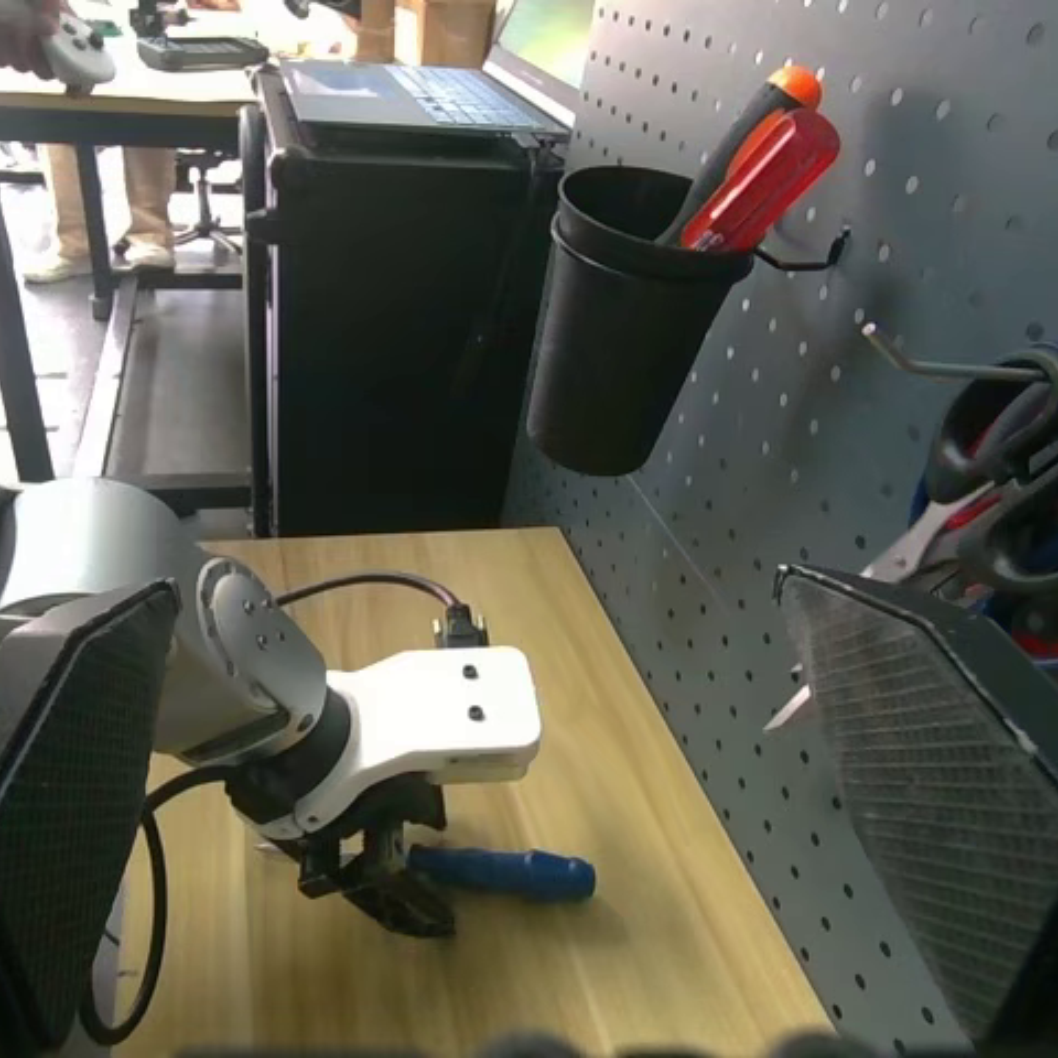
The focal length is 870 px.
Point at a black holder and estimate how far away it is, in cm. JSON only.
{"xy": [629, 303], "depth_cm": 35.1}
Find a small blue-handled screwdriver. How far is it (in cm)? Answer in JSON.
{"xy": [536, 876], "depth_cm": 38.8}
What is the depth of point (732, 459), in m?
0.430
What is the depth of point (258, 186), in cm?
83.0
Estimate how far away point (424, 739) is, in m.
0.317
